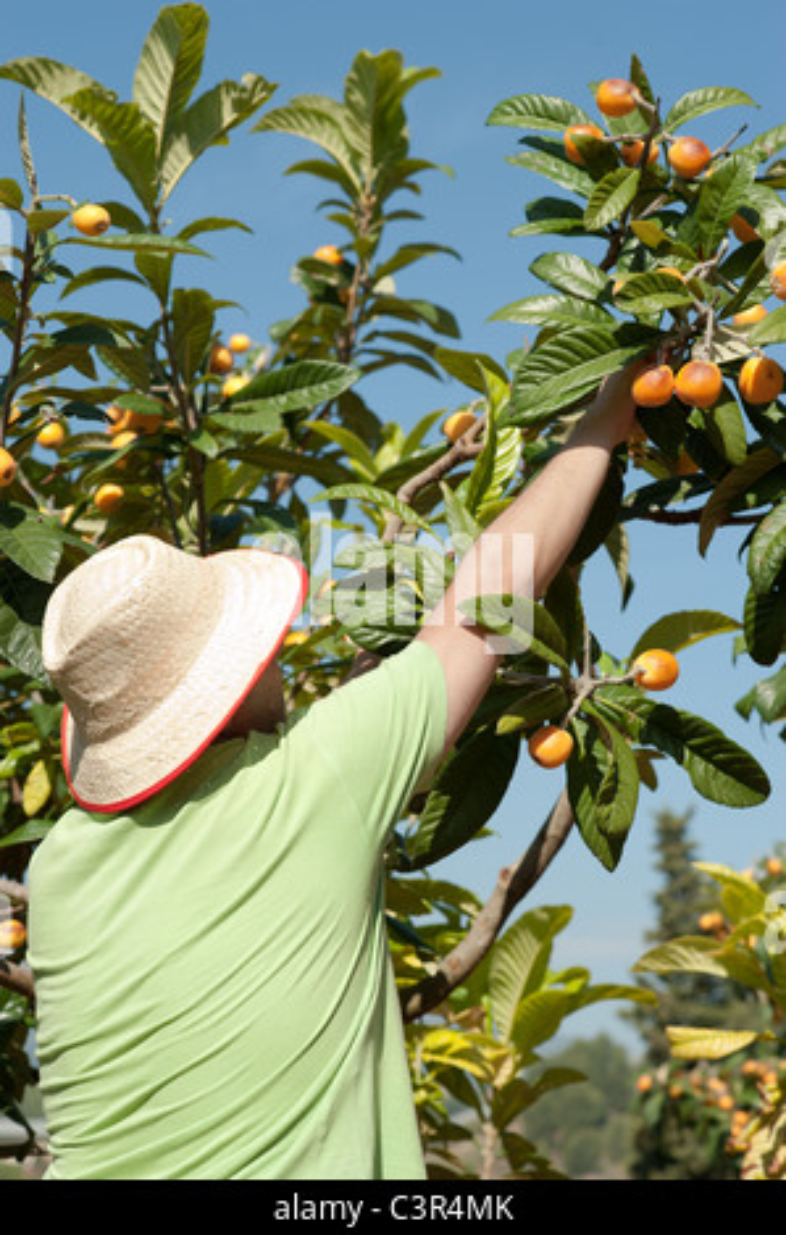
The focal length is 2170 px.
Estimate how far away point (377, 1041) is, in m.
2.409
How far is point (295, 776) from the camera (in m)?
2.368
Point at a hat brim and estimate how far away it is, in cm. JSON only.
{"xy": [201, 692], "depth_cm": 242.9}
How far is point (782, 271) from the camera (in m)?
2.909
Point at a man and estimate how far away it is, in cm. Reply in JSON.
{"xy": [251, 855], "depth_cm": 234.7}
